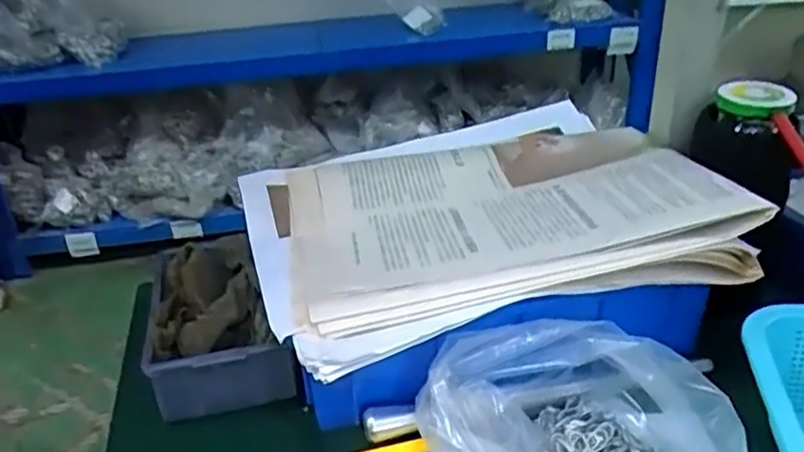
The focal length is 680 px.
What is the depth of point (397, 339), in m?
0.45
